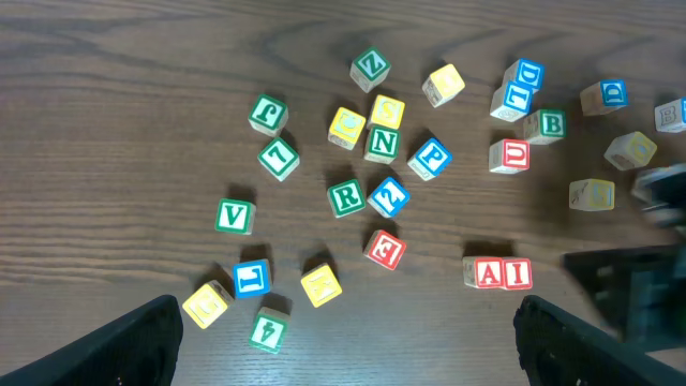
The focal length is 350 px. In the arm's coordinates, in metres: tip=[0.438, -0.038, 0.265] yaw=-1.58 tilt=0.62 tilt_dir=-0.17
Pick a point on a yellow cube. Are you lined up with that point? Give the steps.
Yellow cube: pixel (319, 283)
Where the gripper would land, going straight down: (314, 268)
Offset right in the image ≈ 0.006 m
Offset up in the image ≈ -0.014 m
Image right, in the arm's axes = (cos(yaw), sin(yaw)) = (cos(-1.58), sin(-1.58)) = (-0.009, -1.000)
Image up, in the arm's axes = (-sin(yaw), cos(yaw)) = (1.000, -0.009)
Move = offset right · image right + offset up · image up = 0.006 · (-0.009, -1.000) + (-0.014) · (1.000, -0.009) = (-0.014, -0.006) m
New position = tip + move = (0.438, -0.038) + (-0.014, -0.006) = (0.424, -0.044) m
Length of the move = √((-0.014)² + (-0.006)²) = 0.015 m
Lined up (within 0.02 m)? 0.015 < 0.02, so yes
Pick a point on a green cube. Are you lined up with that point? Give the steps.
Green cube: pixel (268, 118)
Where the gripper would land, going straight down: (314, 268)
Offset right in the image ≈ -0.049 m
Offset up in the image ≈ 0.145 m
Image right, in the arm's axes = (cos(yaw), sin(yaw)) = (cos(-1.58), sin(-1.58)) = (-0.009, -1.000)
Image up, in the arm's axes = (-sin(yaw), cos(yaw)) = (1.000, -0.009)
Move = offset right · image right + offset up · image up = -0.049 · (-0.009, -1.000) + 0.145 · (1.000, -0.009) = (0.145, 0.048) m
New position = tip + move = (0.438, -0.038) + (0.145, 0.048) = (0.583, 0.010) m
Length of the move = √(0.145² + 0.048²) = 0.153 m
Lined up (within 0.02 m)? 0.153 ≥ 0.02, so no
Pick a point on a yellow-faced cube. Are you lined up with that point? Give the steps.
Yellow-faced cube: pixel (389, 107)
Where the gripper would land, going straight down: (314, 268)
Offset right in the image ≈ 0.073 m
Offset up in the image ≈ 0.163 m
Image right, in the arm's axes = (cos(yaw), sin(yaw)) = (cos(-1.58), sin(-1.58)) = (-0.009, -1.000)
Image up, in the arm's axes = (-sin(yaw), cos(yaw)) = (1.000, -0.009)
Move = offset right · image right + offset up · image up = 0.073 · (-0.009, -1.000) + 0.163 · (1.000, -0.009) = (0.162, -0.074) m
New position = tip + move = (0.438, -0.038) + (0.162, -0.074) = (0.600, -0.112) m
Length of the move = √(0.162² + (-0.074)²) = 0.178 m
Lined up (within 0.02 m)? 0.178 ≥ 0.02, so no
